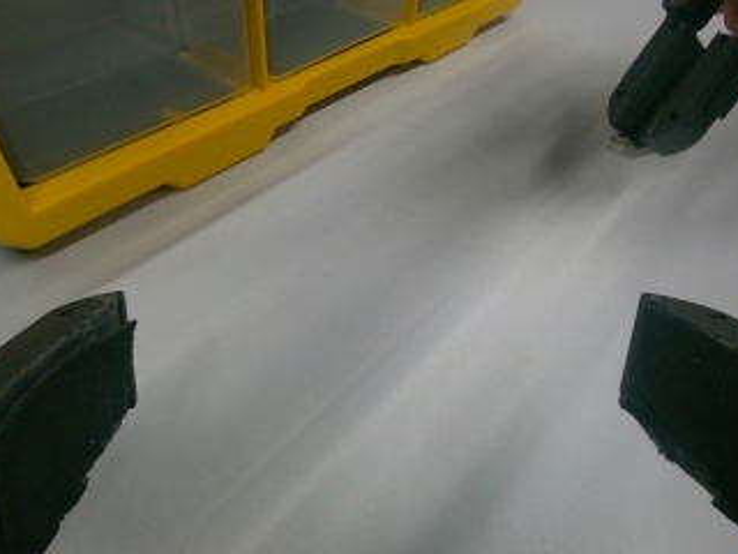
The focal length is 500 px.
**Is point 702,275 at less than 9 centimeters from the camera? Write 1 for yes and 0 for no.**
0

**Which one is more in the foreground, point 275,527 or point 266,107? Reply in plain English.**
The closer one is point 275,527.

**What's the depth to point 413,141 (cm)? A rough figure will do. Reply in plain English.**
Somewhere near 27 centimeters.

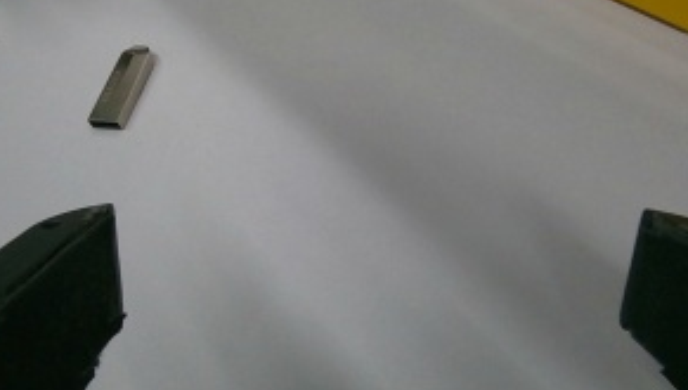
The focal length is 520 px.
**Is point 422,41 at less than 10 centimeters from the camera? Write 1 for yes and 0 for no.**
0

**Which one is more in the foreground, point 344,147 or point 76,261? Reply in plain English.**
The closer one is point 76,261.

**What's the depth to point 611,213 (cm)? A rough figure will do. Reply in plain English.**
Somewhere near 15 centimeters.

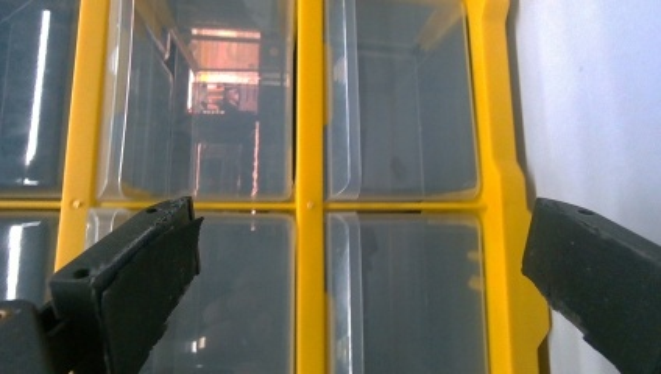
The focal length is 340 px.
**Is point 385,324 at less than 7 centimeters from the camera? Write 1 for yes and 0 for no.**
0

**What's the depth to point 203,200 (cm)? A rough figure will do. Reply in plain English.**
Somewhere near 15 centimeters.

